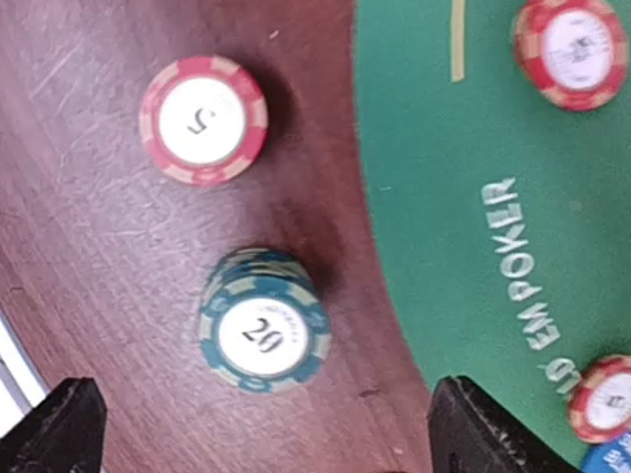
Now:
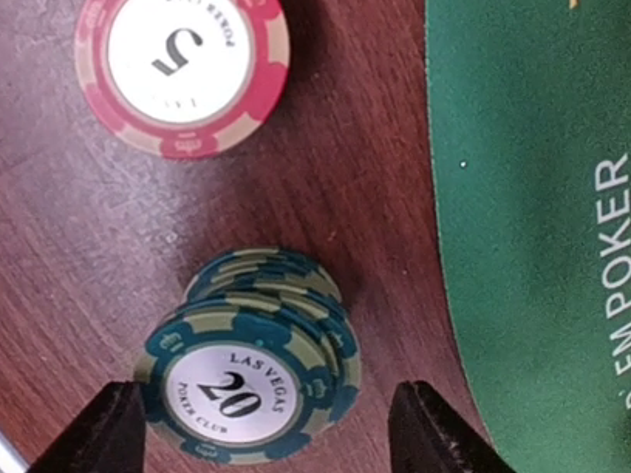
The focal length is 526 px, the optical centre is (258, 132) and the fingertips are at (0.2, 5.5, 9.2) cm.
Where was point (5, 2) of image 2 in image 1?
[86, 90]
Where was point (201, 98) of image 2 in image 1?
[215, 147]
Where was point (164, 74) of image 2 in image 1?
[194, 134]
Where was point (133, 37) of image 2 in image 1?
[175, 112]
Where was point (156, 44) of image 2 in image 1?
[189, 116]
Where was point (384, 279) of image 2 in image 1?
[340, 270]
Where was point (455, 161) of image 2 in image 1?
[380, 187]
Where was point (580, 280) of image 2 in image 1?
[483, 271]
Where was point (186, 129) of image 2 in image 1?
[206, 166]
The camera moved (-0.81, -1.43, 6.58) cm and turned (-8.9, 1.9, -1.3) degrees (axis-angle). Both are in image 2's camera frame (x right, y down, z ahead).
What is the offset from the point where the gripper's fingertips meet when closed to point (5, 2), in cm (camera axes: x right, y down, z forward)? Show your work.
Same point in image 1: (86, 90)
Lens distortion: too large to triangulate
Depth by eye: about 11.1 cm
Right of the camera: about -5.9 cm
Down from the camera: about -3.1 cm
From the fingertips = (right, down, depth) - fingertips = (-5.9, -3.1, 11.1) - (0.2, 5.5, 9.2) = (-6.1, -8.6, 1.9) cm
Would the fingertips close on that exact spot? no
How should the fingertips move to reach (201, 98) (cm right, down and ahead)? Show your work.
Same point in image 1: (215, 147)
Lens distortion: small
Corrected for the turn = (215, 147) rotated by (8.9, -1.9, 1.3) degrees = (198, 64)
Parallax in y = 64 - 98 = -34 px
Pixels from centre = 64 - 132 = -68 px
Depth = (focal length * move down - pixels from centre * move ahead) / parallax = (526 * (-1.43) - (-68) * 6.58) / (-34) = (-752.18 - (-447.44)) / (-34) = -304.74 / (-34) = 9.0 cm
Right of the camera = (x - centre x) * depth / focal length = (201 - 258) * 9.0 / 526 = -1.0 cm
Down from the camera = (y - centre y) * depth / focal length = (98 - 132) * 9.0 / 526 = -0.6 cm
From the fingertips = (right, down, depth) - fingertips = (-1.0, -0.6, 9.0) - (0.2, 5.5, 9.2) = (-1.2, -6.1, -0.2) cm
Would the fingertips close on that exact spot? no
